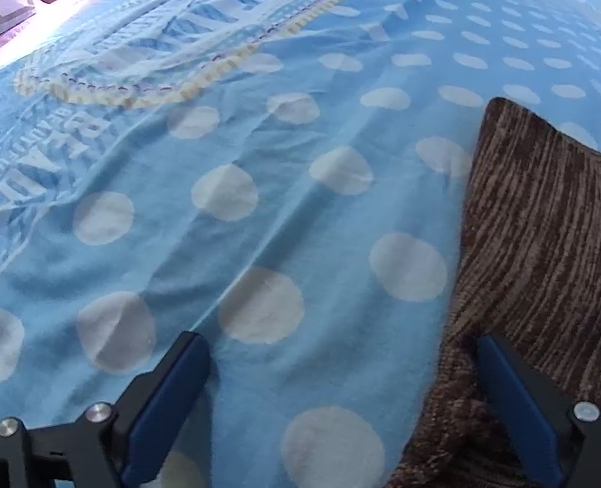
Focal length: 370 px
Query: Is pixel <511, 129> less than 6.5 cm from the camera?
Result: no
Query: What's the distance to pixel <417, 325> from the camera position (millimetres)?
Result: 118 mm
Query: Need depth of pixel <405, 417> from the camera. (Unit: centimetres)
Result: 9.8 cm
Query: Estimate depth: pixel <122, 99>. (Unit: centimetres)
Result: 20.6 cm
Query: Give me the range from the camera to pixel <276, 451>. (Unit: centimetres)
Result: 9.3 cm
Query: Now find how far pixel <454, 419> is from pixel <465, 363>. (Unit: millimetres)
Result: 19 mm
